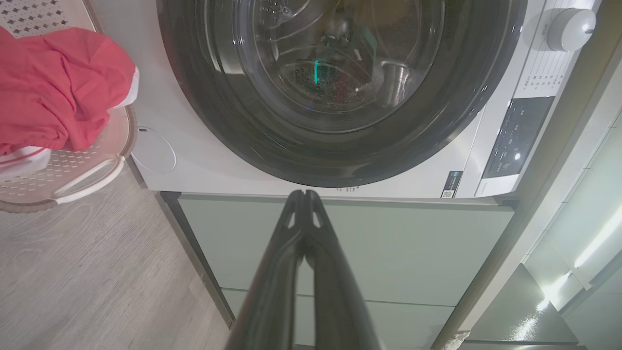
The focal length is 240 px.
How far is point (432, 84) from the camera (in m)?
0.369
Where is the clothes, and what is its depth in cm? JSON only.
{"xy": [53, 87], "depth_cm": 30.6}
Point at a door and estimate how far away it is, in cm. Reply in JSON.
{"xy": [339, 87], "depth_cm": 43.2}
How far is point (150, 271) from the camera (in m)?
0.653
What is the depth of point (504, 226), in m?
0.544
